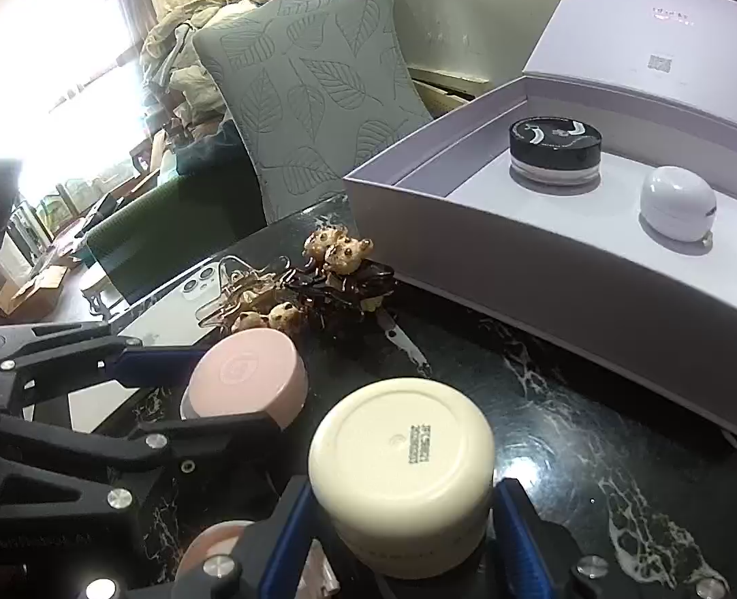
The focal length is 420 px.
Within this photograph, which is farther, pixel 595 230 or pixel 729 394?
pixel 595 230

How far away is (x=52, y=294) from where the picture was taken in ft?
6.970

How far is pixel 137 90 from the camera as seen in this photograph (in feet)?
7.462

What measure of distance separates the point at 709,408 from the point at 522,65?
759mm

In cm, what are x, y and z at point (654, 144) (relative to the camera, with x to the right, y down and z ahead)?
(22.0, -13.7, 26.2)

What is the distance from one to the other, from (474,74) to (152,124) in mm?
2337

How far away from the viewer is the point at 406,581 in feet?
0.396

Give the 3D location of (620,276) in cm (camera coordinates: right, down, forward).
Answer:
(9.0, -1.2, 13.2)

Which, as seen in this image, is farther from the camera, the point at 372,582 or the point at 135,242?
the point at 135,242

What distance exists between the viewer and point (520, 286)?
6.79 inches

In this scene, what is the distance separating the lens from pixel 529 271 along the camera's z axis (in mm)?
163

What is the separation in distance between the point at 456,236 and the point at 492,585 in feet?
0.465

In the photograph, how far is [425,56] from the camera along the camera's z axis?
3.173 ft

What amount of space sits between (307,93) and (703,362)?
839 millimetres

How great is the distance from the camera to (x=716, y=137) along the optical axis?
0.710ft

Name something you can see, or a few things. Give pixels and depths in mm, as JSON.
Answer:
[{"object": "cream jar", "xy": [401, 484], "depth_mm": 97}]

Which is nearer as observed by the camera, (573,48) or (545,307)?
(545,307)

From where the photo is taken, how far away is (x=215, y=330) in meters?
0.234
